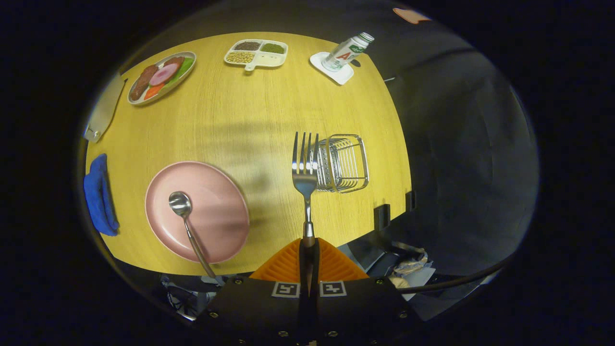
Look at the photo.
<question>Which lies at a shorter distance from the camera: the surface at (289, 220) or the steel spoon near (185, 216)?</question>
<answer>Looks like the steel spoon near (185, 216).</answer>
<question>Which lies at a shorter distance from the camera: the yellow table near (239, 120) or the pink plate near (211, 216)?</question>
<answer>Looks like the pink plate.</answer>
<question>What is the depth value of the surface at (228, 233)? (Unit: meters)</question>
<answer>Estimated at 0.238 meters.</answer>
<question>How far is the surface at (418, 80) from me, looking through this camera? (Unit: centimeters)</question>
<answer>Estimated at 45.6 centimeters.</answer>
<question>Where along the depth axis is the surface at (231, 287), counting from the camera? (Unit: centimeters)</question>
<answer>Estimated at 5.5 centimeters.</answer>
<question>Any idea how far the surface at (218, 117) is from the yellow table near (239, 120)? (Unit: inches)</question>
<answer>Estimated: 1.8 inches.</answer>
